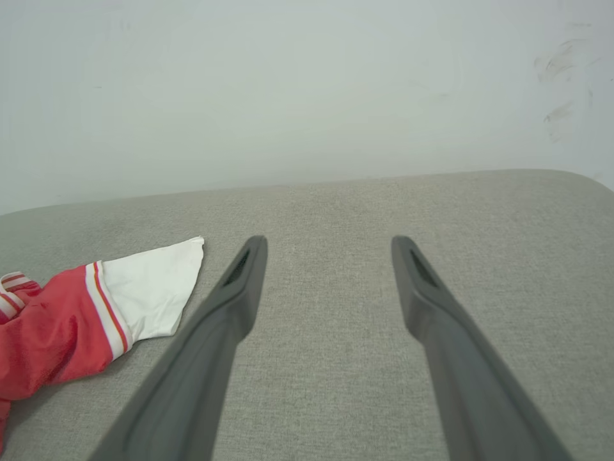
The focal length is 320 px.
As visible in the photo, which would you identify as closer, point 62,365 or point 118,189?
point 62,365

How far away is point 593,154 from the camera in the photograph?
558mm

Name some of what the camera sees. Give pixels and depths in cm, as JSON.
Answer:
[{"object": "garment", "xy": [14, 346], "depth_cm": 24.6}]

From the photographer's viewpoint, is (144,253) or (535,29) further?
(535,29)

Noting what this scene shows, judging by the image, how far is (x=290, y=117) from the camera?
600mm

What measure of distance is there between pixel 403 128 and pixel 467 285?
394mm

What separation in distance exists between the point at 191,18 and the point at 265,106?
18.2 centimetres

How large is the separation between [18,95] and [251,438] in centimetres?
82.5

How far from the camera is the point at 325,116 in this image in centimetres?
59.0

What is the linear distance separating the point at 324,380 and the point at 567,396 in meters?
0.169

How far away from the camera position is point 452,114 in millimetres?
556

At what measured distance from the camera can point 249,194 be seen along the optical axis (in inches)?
19.22

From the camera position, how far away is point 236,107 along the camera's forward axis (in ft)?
1.975

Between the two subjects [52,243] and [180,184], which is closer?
[52,243]

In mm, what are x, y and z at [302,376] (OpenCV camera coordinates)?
(-3, 111, 239)

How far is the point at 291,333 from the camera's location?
26.7 cm

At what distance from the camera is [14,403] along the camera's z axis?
0.853ft

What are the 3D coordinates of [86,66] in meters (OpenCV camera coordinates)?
(-0.418, -0.310, 0.595)
